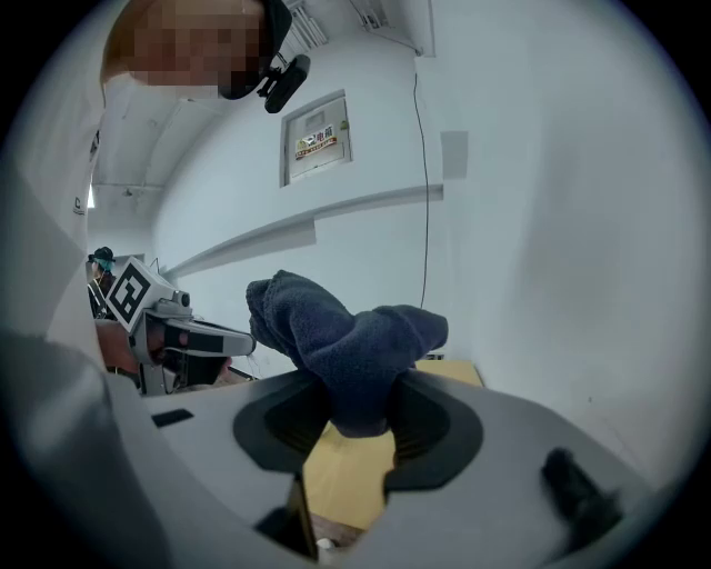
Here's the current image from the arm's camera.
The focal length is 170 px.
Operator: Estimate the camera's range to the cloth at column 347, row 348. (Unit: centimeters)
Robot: 8.0
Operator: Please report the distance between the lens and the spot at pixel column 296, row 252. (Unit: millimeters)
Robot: 1104
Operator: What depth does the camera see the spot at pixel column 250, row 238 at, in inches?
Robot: 47.7
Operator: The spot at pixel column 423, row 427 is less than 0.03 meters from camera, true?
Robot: No.
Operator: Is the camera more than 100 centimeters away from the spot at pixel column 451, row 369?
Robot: No.
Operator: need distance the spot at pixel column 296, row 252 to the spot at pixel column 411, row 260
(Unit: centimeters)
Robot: 76.7
